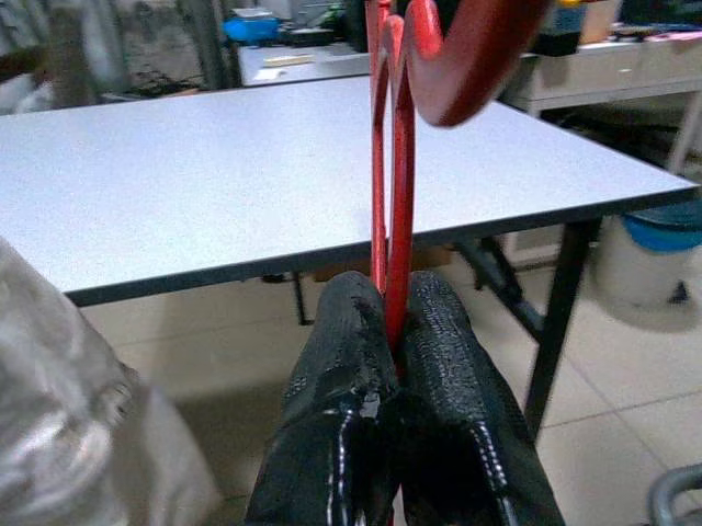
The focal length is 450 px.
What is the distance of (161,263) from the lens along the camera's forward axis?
0.38 meters

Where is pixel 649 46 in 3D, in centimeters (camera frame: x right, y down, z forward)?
(83.3, -58.5, 120.3)

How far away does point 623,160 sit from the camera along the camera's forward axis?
1.682ft

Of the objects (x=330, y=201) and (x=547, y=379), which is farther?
(x=547, y=379)

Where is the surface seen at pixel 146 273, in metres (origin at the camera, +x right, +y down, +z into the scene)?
(-0.165, 0.012, 0.367)

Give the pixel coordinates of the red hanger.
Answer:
(392, 186)

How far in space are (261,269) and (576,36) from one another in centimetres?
109.4

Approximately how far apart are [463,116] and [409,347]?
0.115ft

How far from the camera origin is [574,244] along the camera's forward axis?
509 mm

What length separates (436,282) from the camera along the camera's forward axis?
8.0cm

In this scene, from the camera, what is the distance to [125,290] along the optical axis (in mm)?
357

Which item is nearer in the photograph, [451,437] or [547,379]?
[451,437]

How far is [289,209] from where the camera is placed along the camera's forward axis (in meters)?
0.45

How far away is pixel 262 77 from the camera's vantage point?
1.13 metres

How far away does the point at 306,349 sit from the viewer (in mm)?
69

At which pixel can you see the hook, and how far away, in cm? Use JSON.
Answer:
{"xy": [473, 56], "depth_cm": 5.2}

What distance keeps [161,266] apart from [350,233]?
6.46 inches

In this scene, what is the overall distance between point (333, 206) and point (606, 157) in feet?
1.12

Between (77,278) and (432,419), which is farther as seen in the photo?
(77,278)
